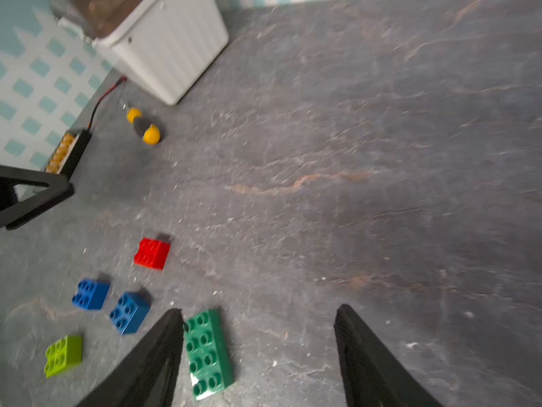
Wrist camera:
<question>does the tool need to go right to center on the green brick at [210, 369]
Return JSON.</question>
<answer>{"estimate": false}</answer>
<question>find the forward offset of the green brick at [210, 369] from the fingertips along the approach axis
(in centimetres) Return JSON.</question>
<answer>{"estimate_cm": 5.8}</answer>
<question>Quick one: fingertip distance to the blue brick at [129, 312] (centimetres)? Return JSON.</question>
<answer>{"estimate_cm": 23.3}</answer>
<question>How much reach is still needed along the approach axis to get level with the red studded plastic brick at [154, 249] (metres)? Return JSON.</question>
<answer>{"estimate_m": 0.164}</answer>
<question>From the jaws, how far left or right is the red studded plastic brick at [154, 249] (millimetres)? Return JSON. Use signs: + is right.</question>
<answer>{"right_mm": -129}</answer>
